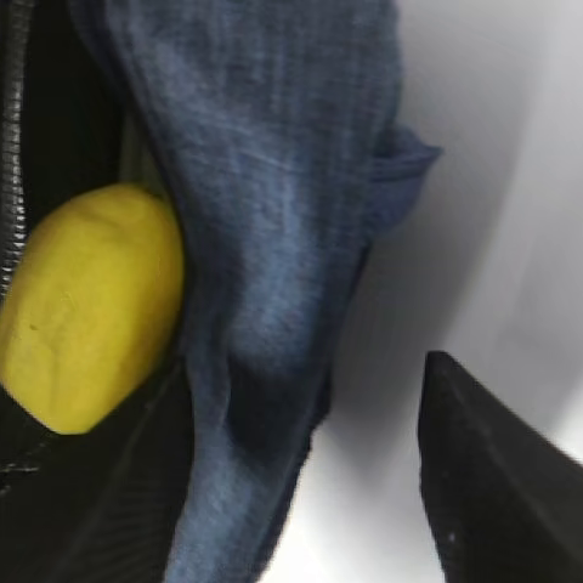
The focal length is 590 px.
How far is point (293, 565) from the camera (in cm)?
26.4
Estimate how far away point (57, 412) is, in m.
0.172
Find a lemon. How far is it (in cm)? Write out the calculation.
Location: (85, 304)
Opposite edges: (42, 423), (142, 187)
Span in the image = sqrt((142 - 42)**2 + (423 - 187)**2) = 256 px
Actual span ~ 7.4 cm
Distance from the camera = focal length * actual span / span in the image = 590 * 7.4 / 256 = 17.1 cm
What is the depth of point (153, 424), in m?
0.092
